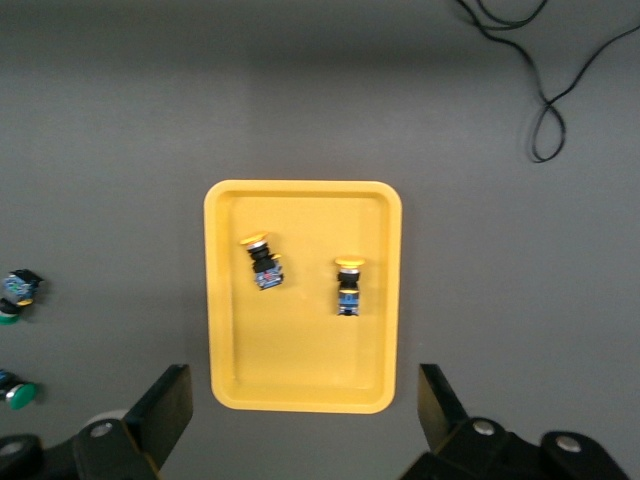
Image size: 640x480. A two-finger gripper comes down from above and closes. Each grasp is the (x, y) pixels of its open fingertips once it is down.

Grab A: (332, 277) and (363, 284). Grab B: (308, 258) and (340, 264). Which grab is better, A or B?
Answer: A

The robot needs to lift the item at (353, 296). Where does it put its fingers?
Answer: [[331, 284], [365, 283]]

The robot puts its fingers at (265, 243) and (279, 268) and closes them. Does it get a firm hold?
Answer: No

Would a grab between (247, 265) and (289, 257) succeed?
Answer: Yes

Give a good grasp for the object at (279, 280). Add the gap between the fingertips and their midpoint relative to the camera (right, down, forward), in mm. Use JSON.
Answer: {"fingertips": [[249, 264], [285, 252]], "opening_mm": 56, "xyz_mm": [-79, 24, 554]}

